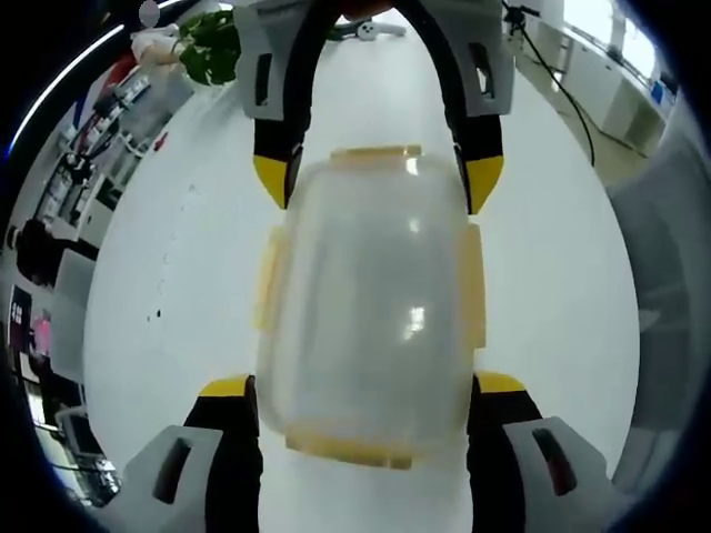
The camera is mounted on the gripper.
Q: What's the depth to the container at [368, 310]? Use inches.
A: 5.5
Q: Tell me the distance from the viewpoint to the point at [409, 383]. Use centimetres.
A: 11.8
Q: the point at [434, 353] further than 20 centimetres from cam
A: No
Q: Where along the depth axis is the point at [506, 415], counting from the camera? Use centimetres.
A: 6.0
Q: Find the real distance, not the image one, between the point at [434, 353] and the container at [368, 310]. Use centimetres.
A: 4.7
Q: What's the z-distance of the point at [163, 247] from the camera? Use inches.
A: 10.6
